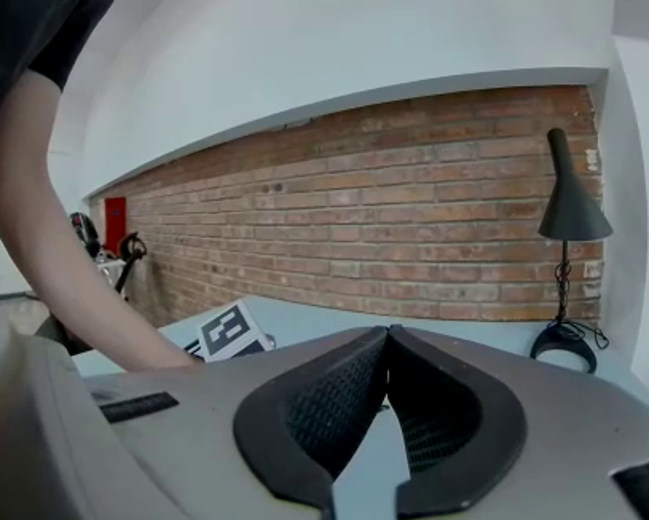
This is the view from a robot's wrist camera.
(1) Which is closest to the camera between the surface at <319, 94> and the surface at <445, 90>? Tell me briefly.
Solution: That would be the surface at <445, 90>.
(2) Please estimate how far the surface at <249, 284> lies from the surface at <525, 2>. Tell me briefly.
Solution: Just about 136.0 centimetres.
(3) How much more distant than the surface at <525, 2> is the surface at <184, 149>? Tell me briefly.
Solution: Around 83.7 centimetres deeper.
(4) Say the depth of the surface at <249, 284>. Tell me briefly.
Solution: 109.3 centimetres.
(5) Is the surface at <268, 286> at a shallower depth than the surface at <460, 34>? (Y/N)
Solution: N
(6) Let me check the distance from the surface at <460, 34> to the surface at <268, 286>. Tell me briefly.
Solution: That's roughly 106.6 centimetres.
